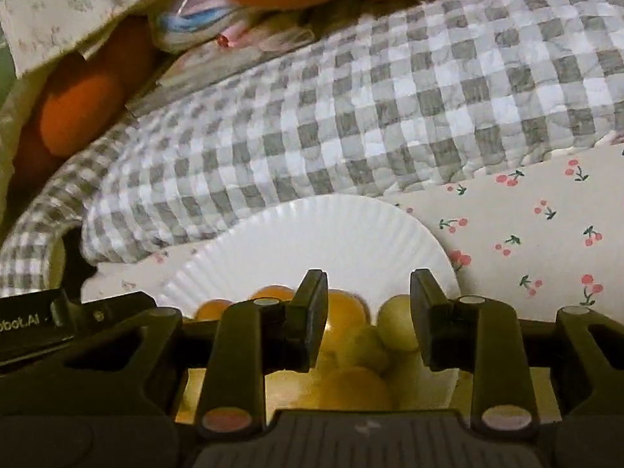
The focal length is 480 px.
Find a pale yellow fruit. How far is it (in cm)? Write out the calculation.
Pixel: (396, 328)
Edge pixels: (390, 298), (400, 351)
Apparent size = sqrt((400 - 390)^2 + (351 - 298)^2) = 54 px
Actual size ≈ 2.4 cm
Distance = focal length * actual size / apparent size = 480 * 2.4 / 54 = 21.3 cm
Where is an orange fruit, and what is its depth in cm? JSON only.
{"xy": [350, 389], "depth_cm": 17.4}
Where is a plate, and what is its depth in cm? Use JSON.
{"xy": [368, 245], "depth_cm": 26.0}
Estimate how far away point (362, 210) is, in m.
0.270
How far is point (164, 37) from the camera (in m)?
0.577
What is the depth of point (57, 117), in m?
0.515
